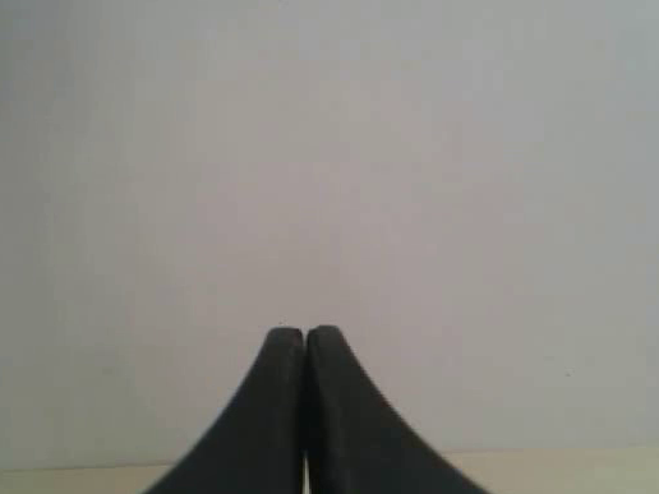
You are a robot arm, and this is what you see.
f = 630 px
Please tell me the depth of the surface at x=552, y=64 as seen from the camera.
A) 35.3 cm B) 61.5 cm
B)
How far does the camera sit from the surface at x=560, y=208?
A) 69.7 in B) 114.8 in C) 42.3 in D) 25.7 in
D)
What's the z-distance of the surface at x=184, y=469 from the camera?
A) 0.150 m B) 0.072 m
B)
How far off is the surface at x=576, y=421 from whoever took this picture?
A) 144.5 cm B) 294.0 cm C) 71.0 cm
C)
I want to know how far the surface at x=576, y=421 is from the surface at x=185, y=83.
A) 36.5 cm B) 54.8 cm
B)
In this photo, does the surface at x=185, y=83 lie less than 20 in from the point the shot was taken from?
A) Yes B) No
B)
